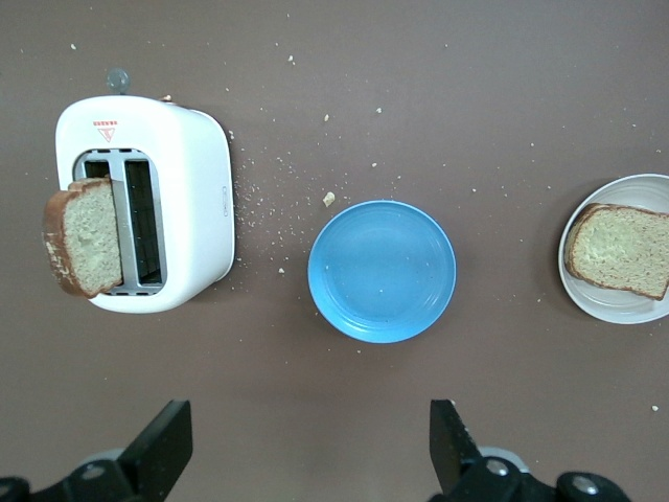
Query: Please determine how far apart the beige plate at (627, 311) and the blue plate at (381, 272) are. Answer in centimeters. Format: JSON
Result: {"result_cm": 34.4}
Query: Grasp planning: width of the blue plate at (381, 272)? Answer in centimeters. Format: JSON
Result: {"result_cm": 20.0}
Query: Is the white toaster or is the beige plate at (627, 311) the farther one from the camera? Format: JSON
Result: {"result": "beige plate"}
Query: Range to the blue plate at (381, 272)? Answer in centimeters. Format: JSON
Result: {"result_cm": 56.3}
